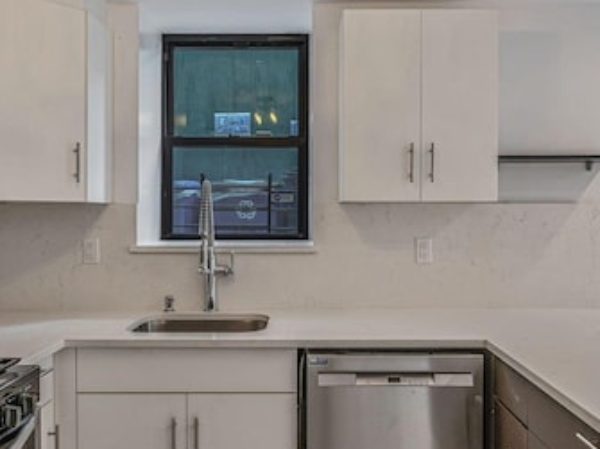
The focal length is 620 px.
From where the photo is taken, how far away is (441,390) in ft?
6.92

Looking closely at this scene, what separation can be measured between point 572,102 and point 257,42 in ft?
5.13

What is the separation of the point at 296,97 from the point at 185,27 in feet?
2.15

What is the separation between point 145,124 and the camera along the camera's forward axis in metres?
3.07

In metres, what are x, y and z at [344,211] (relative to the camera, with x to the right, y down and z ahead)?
(0.20, -0.06, 2.81)

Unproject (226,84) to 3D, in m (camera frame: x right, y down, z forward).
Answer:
(-0.38, -0.73, 3.20)

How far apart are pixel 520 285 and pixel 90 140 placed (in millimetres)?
1970

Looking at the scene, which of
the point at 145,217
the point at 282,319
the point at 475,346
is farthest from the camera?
the point at 145,217

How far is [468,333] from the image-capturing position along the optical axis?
220 centimetres

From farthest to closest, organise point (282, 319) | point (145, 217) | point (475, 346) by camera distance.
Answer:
point (145, 217) → point (282, 319) → point (475, 346)

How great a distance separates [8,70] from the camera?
229 cm

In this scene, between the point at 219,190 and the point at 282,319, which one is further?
the point at 219,190

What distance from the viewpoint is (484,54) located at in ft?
8.21

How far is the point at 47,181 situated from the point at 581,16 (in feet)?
8.01

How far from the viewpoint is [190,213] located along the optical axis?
3169 mm

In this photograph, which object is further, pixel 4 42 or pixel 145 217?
pixel 145 217

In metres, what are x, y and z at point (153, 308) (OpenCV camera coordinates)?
(-0.66, 0.38, 2.79)

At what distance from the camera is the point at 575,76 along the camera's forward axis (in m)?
2.85

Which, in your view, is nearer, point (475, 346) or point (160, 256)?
point (475, 346)

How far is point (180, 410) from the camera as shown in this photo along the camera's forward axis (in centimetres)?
214

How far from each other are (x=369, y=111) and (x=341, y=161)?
0.77 feet

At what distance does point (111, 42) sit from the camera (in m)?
2.77

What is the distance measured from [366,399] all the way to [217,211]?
141 cm
